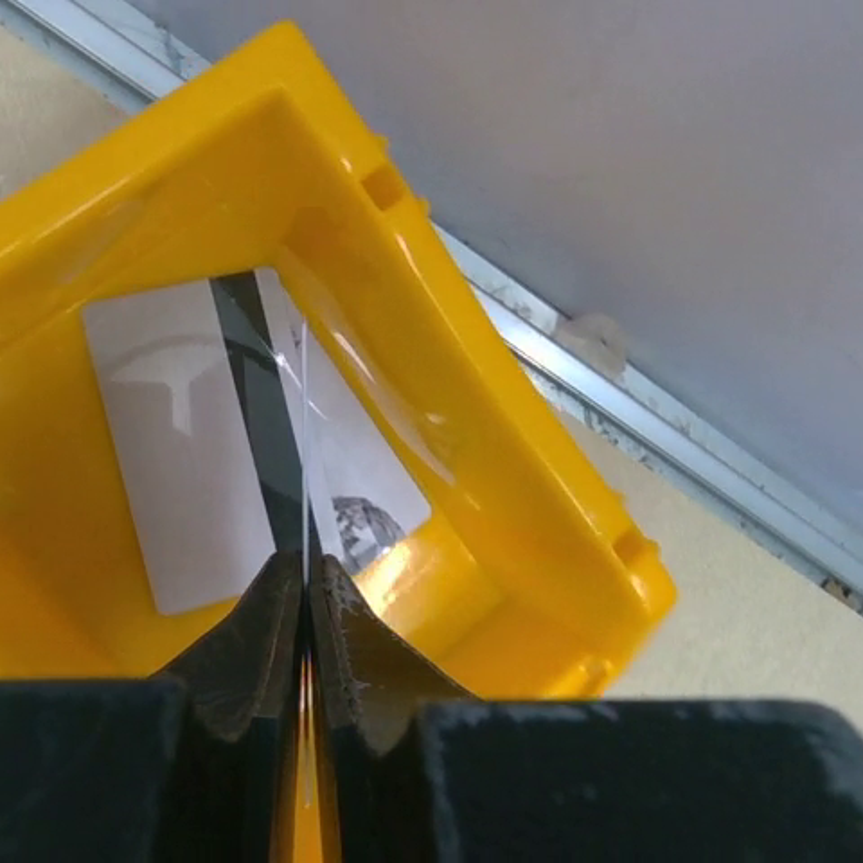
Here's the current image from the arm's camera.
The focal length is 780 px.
If you traced a finger across the picture starting from its left side, would it hit the white card at x=178, y=452 after the patterned card at x=367, y=504?
No
The white card at x=178, y=452 is not as close as the patterned card at x=367, y=504 to which side edge of the photo, left or right?
Right
